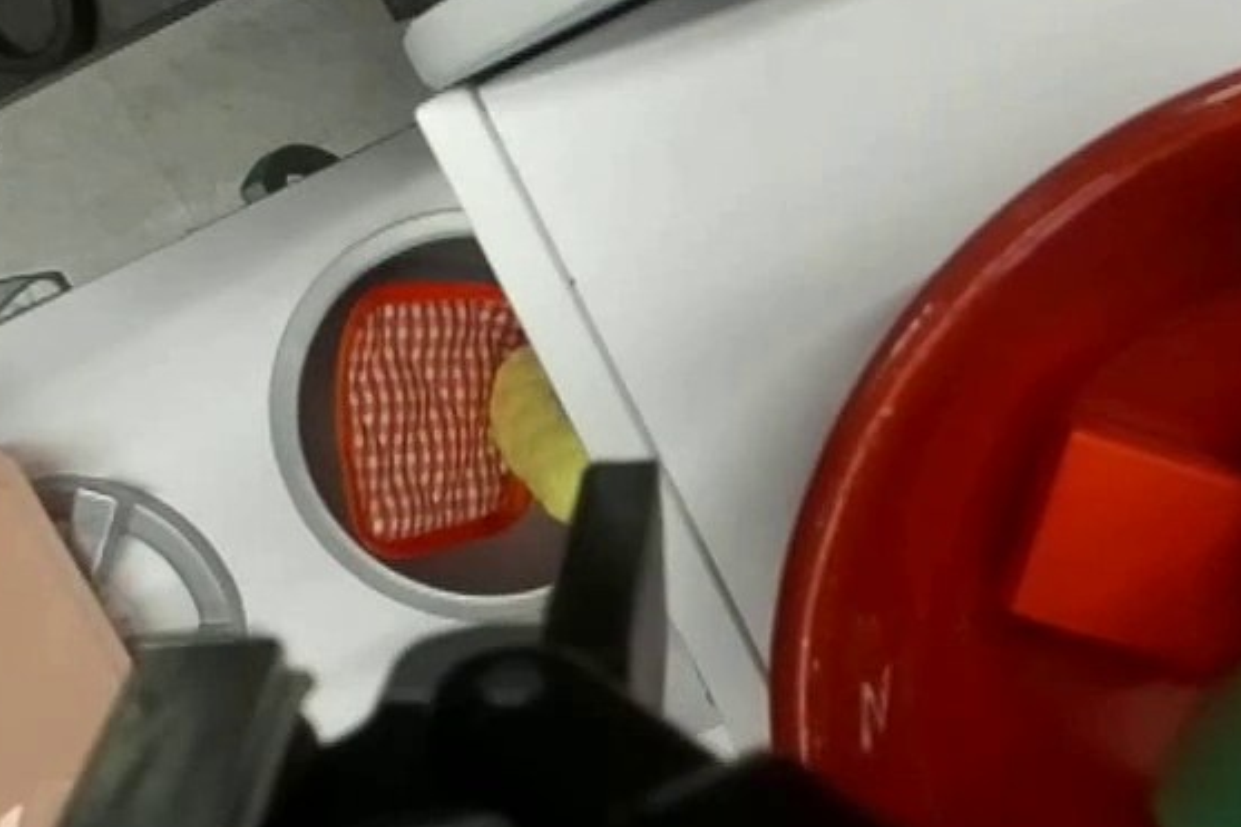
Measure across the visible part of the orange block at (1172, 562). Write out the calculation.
True size ≈ 2.9 cm
Edge pixels: (1141, 654), (1208, 463)
Size in the image = √((1208 - 1141)² + (654 - 463)²) = 202 px
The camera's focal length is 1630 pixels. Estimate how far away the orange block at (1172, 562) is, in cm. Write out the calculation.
Distance from the camera = focal length × true size / size in the image = 1630 × 2.9 / 202 = 23.4 cm
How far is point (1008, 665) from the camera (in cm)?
23.6
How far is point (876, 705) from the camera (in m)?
0.213
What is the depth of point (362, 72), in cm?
106.2
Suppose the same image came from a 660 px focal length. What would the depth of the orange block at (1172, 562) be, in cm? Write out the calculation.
Distance from the camera = focal length × true size / size in the image = 660 × 2.9 / 202 = 9.5 cm
